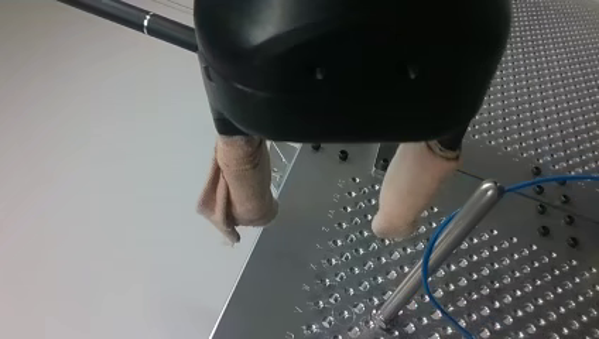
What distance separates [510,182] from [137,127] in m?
0.39

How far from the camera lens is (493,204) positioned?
21.3cm

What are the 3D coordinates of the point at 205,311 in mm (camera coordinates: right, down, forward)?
(-68, 89, 297)

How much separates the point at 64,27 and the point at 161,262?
0.34 metres

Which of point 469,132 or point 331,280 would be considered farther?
point 469,132

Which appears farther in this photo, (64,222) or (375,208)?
(375,208)

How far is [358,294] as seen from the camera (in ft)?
1.09

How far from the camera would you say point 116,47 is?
487 millimetres

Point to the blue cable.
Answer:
(425,269)

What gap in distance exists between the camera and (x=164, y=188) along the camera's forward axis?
36.0cm

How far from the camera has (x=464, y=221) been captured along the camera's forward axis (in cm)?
22.7

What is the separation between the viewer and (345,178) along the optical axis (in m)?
0.41

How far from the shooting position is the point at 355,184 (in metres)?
0.41

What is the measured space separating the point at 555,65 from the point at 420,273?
587 mm

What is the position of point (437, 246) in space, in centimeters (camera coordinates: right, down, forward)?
(7.7, 3.7, 25.1)

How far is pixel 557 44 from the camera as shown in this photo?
2.448ft

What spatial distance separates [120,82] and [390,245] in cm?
31.8

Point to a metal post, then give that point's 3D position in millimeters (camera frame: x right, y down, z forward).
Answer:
(438, 254), at (79, 42, 253)

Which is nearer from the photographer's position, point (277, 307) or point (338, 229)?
point (277, 307)
